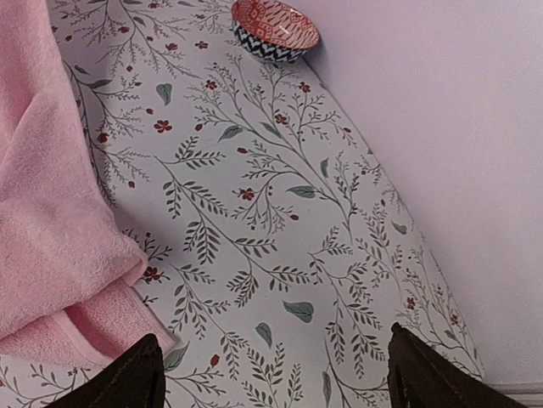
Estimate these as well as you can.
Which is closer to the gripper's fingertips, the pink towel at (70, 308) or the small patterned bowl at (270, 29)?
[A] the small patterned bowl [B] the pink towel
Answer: B
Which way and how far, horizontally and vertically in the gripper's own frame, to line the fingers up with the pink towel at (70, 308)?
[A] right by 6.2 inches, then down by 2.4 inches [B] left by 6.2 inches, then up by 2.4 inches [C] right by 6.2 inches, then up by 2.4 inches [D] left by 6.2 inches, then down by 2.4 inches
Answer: D
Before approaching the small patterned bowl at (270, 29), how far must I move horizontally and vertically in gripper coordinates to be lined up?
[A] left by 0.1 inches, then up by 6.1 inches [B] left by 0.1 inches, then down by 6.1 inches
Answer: A
